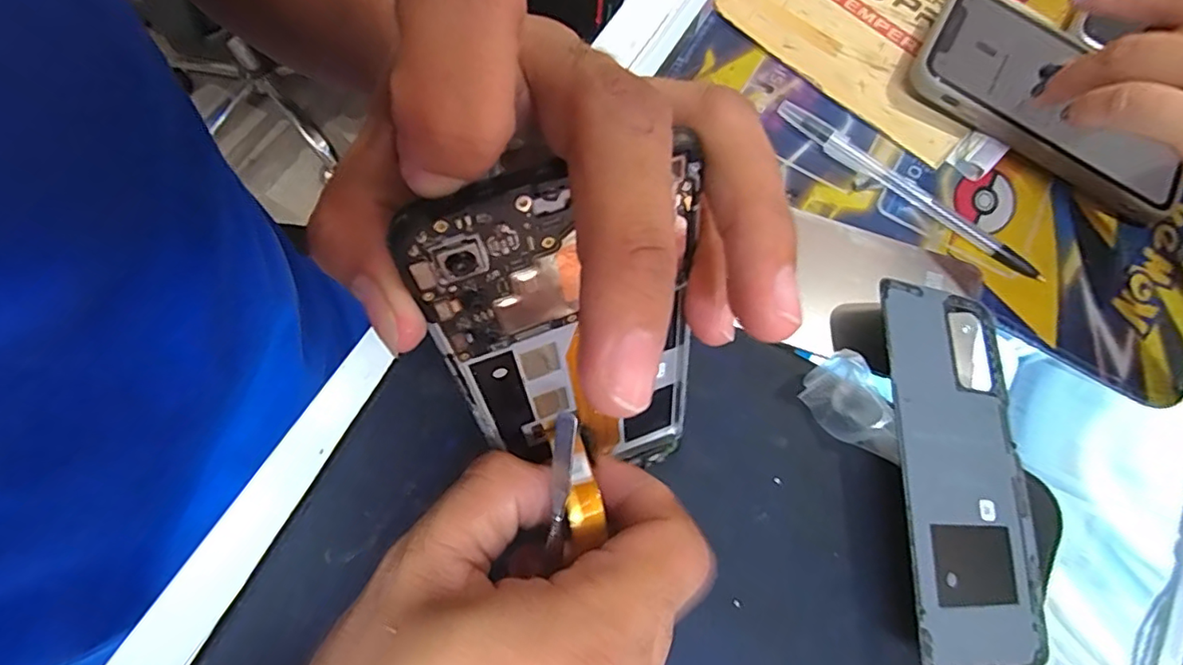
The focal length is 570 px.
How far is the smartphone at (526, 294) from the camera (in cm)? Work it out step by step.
Opposite edges: (543, 158), (543, 460)
Physical size parallel to the image plane ≈ 9.4 cm
Size in pixels = 460 − 158 = 302 px
Depth = focal length × physical size ÷ size in pixels = 570 × 9.4 ÷ 302 = 17.7 cm
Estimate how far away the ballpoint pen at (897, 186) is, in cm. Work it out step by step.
Opposite edges: (779, 105), (1031, 279)
Physical size parallel to the image plane ≈ 15.8 cm
Size in pixels = √((1031 − 779)² + (279 − 105)²) = 306 px
Depth = focal length × physical size ÷ size in pixels = 570 × 15.8 ÷ 306 = 29.4 cm
